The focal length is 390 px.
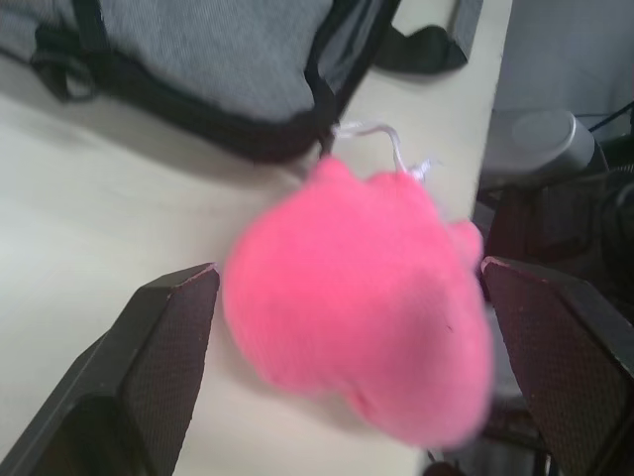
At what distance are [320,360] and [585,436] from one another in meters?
0.064

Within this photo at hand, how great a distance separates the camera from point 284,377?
114 millimetres

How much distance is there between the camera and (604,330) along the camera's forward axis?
6.3 centimetres

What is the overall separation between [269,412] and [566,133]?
0.437 meters

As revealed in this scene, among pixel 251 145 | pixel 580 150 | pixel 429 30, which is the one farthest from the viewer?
pixel 580 150

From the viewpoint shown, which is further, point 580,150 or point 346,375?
point 580,150

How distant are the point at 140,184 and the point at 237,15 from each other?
0.078 metres

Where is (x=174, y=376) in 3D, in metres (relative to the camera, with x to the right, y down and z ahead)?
(-0.026, 0.026, 0.072)

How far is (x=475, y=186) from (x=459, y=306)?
0.396 feet

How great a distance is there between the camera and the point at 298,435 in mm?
140

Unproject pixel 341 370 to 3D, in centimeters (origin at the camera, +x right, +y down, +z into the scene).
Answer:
(0.7, 3.8, 11.1)

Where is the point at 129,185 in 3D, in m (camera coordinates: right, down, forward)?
(-0.076, -0.020, 0.157)

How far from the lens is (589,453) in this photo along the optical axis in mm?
63

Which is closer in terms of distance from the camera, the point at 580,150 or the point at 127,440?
the point at 127,440

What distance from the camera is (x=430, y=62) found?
8.98 inches

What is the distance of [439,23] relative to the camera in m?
0.250

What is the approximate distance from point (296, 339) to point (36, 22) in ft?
0.440

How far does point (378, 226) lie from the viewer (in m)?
0.121

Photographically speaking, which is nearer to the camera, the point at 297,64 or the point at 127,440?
the point at 127,440

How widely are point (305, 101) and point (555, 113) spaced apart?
15.81 inches

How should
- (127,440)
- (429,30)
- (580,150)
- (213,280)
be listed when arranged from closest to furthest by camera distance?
(127,440) < (213,280) < (429,30) < (580,150)

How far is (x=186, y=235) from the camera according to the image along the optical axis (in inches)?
6.17

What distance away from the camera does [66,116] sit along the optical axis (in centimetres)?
15.8
